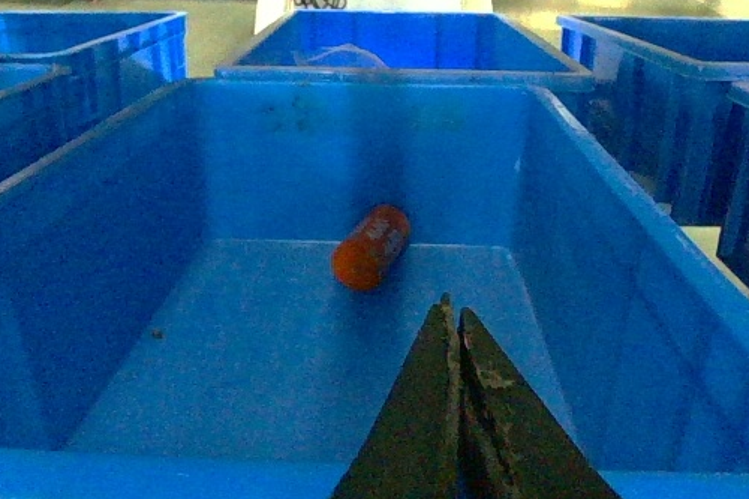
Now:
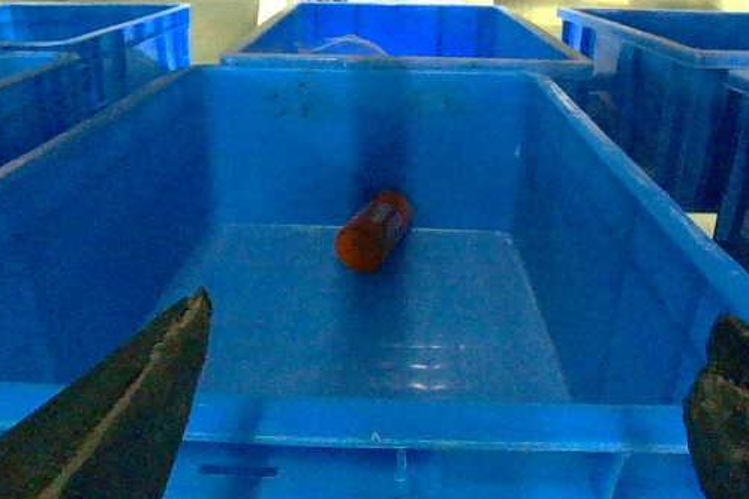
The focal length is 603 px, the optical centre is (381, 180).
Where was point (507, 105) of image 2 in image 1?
[507, 119]
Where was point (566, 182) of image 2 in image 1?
[569, 201]
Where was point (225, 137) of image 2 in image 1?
[219, 151]
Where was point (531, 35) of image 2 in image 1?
[530, 44]
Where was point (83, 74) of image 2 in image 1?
[75, 86]
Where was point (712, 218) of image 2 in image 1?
[716, 231]
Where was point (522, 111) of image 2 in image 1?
[522, 125]
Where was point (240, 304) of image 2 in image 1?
[234, 325]
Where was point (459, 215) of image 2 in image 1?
[458, 230]
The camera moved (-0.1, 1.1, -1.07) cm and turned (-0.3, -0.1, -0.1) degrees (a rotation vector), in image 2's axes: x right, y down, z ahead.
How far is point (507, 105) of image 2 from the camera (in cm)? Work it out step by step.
Same point in image 1: (507, 119)
Lens distortion: small
Without the rotation = (507, 119) rotated by (0.3, 0.1, 0.1) degrees = (508, 116)
Shift in y = 116 - 105 = 11 px
Pixels from centre = 116 - 180 = -64 px
Depth = (focal length · move down - pixels from centre · move ahead) / shift = (603 · 1.1 - (-64) · (-1.07)) / 11 = (663.3 - 68.48) / 11 = 594.82 / 11 = 54.1 cm
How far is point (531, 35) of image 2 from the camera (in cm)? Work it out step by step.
Same point in image 1: (530, 44)
Lens distortion: small
Without the rotation = (530, 44) rotated by (0.3, 0.1, 0.1) degrees = (532, 41)
Shift in y = 41 - 35 = 6 px, too small to triangulate
Depth ≈ 73.9 cm
